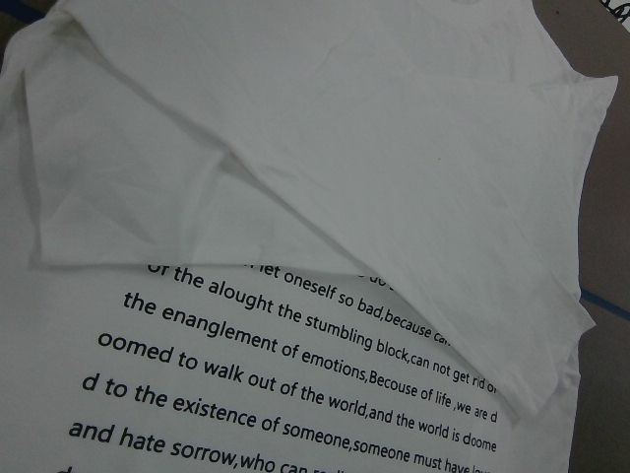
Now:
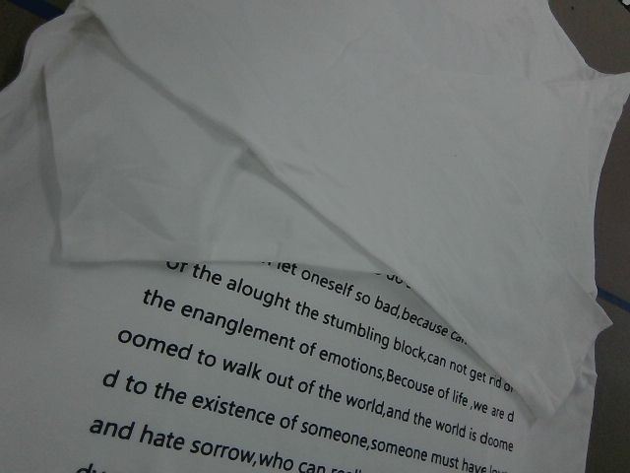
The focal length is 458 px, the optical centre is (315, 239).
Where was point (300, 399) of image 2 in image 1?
[282, 401]
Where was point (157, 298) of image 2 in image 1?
[138, 301]
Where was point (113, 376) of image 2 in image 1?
[93, 379]
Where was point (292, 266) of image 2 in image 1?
[275, 269]
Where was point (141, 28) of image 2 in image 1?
[122, 31]
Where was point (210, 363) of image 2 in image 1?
[191, 365]
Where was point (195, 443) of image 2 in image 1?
[175, 446]
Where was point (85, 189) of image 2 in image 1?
[65, 193]
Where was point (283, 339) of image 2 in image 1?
[266, 341]
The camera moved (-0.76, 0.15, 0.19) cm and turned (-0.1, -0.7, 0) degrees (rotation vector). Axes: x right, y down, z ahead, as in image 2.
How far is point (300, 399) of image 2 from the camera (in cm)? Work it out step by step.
Match in image 1: (282, 401)
Lens distortion: small
Without the rotation = (282, 401) rotated by (0.1, 0.7, 0) degrees = (288, 400)
Disparity in x = 288 - 300 = -12 px
Pixels from centre = 288 - 315 = -27 px
Depth = (focal length * move right - pixels from centre * move ahead) / disparity = (458 * (-0.76) - (-27) * 0.19) / (-12) = (-348.08 - (-5.13)) / (-12) = -342.95 / (-12) = 28.6 cm
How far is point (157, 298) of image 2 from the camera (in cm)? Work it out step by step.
Match in image 1: (138, 301)
Lens distortion: small
Without the rotation = (138, 301) rotated by (0.1, 0.7, 0) degrees = (144, 300)
Disparity in x = 144 - 157 = -13 px
Pixels from centre = 144 - 315 = -171 px
Depth = (focal length * move right - pixels from centre * move ahead) / disparity = (458 * (-0.76) - (-171) * 0.19) / (-13) = (-348.08 - (-32.49)) / (-13) = -315.59 / (-13) = 24.3 cm
